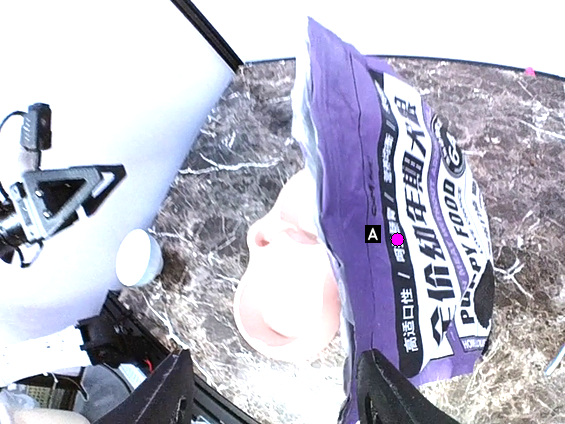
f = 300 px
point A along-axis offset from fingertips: 8.5 centimeters
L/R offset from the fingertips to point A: right: 7.3 centimeters
